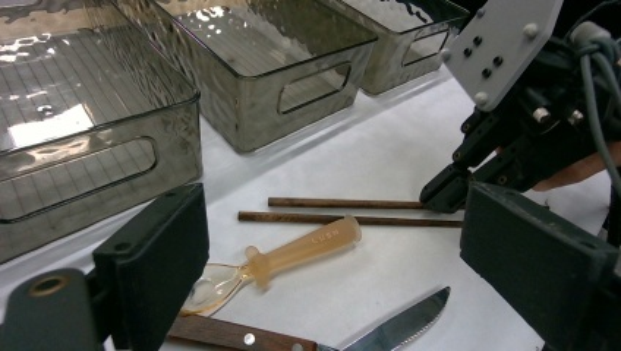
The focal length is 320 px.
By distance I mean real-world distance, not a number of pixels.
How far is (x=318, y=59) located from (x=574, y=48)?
15.8 cm

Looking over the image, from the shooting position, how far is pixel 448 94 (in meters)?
0.40

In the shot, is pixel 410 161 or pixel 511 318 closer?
pixel 511 318

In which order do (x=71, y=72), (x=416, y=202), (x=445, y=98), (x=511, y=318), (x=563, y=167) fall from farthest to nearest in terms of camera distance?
(x=445, y=98), (x=71, y=72), (x=416, y=202), (x=511, y=318), (x=563, y=167)

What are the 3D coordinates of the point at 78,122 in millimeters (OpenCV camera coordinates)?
(-190, -44, 258)

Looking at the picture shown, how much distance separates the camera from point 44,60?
0.30 meters

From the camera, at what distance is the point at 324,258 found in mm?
222

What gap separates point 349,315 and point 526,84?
16.6 cm

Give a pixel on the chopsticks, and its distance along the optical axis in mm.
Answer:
[344, 202], 252 mm

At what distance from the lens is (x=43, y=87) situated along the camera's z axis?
0.28 meters

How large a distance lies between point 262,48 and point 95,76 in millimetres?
181

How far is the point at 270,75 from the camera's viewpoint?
0.731 feet

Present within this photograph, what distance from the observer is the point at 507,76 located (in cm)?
15.7

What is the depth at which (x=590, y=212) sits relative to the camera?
0.30m

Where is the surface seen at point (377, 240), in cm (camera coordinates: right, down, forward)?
(5.0, 4.8, 23.8)

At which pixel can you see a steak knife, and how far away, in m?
[396, 325], 0.194 m

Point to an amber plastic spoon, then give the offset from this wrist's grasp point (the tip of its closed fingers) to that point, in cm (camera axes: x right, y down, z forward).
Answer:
(300, 253), offset (-1.6, 4.6, 10.3)

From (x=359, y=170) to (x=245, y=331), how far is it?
16.2 cm

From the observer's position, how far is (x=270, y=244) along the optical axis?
221 millimetres

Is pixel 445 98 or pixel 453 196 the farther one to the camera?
pixel 445 98
